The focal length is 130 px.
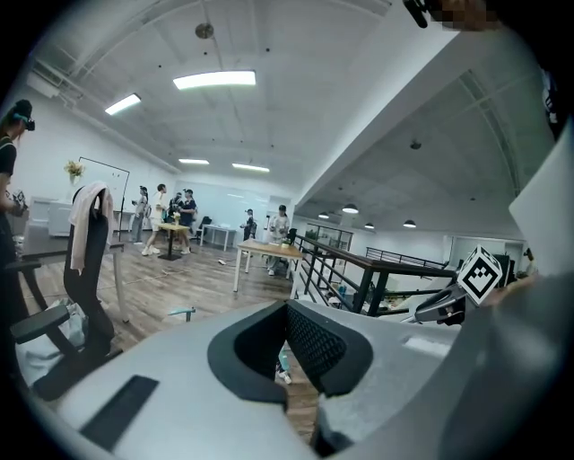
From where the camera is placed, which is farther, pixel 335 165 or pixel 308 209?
pixel 308 209

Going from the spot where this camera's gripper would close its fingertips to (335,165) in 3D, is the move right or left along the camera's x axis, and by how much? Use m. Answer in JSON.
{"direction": "right", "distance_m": 0.729}

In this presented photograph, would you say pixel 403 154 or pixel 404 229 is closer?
pixel 403 154

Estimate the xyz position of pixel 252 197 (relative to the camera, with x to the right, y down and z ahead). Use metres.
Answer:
(-1.318, -1.385, 5.214)

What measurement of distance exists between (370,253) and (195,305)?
910.3 centimetres

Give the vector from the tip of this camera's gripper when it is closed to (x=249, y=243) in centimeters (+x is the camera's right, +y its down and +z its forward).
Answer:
(-58.3, 13.8, 202.0)

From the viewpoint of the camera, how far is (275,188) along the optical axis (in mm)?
5267

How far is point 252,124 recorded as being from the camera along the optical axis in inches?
121.13

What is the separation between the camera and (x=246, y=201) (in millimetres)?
5198

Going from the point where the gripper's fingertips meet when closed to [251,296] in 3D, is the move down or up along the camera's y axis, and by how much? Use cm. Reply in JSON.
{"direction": "down", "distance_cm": 92.0}

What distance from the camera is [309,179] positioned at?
3452mm

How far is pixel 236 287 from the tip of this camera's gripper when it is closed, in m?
2.13

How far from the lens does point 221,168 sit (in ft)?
16.64

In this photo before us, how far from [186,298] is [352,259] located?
6.361ft

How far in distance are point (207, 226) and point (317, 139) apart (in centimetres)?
439.0

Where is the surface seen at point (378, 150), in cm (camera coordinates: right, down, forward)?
(242.2, -211.9, 280.0)

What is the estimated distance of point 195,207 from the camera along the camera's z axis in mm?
3238

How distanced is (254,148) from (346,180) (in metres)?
3.57

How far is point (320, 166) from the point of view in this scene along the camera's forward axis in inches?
101.19

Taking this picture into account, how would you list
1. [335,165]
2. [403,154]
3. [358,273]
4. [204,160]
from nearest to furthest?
[335,165]
[403,154]
[204,160]
[358,273]

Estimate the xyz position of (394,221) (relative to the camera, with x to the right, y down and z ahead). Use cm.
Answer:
(577.6, -56.3, 608.5)

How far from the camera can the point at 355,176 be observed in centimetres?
432.4

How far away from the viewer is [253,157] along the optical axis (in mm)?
4816

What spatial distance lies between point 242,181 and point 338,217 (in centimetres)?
545.9

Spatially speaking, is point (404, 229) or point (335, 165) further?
point (404, 229)

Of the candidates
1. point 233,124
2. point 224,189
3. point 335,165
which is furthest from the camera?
point 224,189

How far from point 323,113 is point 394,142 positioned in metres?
1.79
